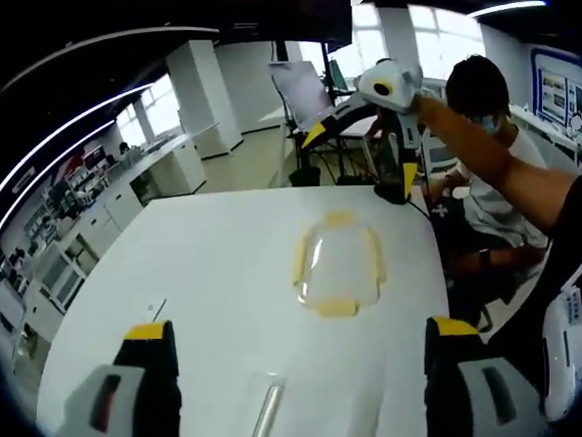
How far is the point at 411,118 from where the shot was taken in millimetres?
246

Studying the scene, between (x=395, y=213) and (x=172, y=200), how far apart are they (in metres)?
0.880

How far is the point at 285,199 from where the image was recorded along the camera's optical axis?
2.003 feet

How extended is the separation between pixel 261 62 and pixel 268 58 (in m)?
0.180

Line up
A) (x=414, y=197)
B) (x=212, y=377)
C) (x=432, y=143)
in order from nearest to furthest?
(x=212, y=377)
(x=414, y=197)
(x=432, y=143)

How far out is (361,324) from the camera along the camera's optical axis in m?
0.284

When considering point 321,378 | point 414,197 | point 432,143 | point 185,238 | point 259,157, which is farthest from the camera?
point 259,157

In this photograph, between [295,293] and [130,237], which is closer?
[295,293]

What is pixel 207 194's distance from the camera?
78.4cm

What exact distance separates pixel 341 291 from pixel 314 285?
51 millimetres

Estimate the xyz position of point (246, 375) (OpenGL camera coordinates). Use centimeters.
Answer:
(-7.1, -23.9, -25.5)

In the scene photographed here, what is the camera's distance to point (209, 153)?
3.981 meters

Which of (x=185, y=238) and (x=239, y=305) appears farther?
(x=185, y=238)

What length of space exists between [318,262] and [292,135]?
43.5cm

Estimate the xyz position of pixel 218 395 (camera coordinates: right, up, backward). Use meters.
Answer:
(-0.117, -0.273, -0.229)

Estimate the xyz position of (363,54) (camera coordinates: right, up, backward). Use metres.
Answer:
(1.347, 3.189, -3.003)

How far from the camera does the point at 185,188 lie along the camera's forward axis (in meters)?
2.774

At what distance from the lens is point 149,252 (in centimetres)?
58.4

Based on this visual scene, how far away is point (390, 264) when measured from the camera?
35.7 cm

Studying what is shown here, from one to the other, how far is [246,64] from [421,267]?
4.960 meters

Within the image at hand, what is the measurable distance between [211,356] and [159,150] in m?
3.542

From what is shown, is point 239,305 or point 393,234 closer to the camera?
point 239,305

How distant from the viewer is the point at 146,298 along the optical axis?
0.424 metres
